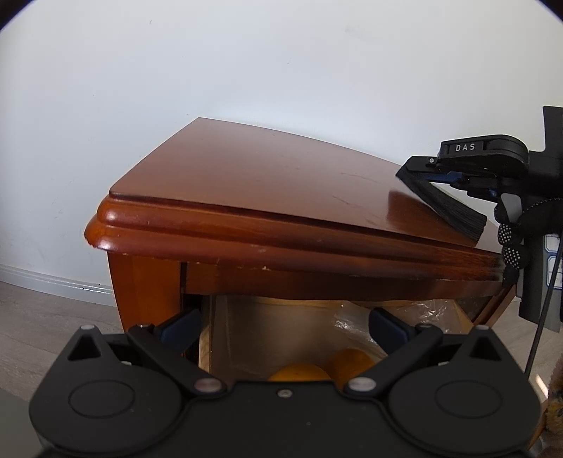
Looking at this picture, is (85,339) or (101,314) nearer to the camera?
(85,339)

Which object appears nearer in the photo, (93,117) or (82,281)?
(93,117)

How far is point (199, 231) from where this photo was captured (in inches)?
4.47

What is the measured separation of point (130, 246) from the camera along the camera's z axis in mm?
102

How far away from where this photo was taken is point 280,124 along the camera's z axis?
1.534ft

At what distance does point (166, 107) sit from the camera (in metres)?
0.396

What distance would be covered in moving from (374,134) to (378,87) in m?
0.101

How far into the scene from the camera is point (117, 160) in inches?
16.35

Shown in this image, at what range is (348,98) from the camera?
17.65 inches

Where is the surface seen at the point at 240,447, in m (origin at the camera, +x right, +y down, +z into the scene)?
(-0.008, 0.039, 0.037)

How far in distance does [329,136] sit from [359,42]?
212 millimetres

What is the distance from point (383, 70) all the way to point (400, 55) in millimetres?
58

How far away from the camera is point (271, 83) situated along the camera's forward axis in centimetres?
43.0

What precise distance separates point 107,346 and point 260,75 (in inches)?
19.23

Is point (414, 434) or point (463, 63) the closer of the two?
point (414, 434)

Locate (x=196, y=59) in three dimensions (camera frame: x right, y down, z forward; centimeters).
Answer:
(-15.5, -31.7, 36.8)

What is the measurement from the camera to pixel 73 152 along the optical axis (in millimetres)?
379
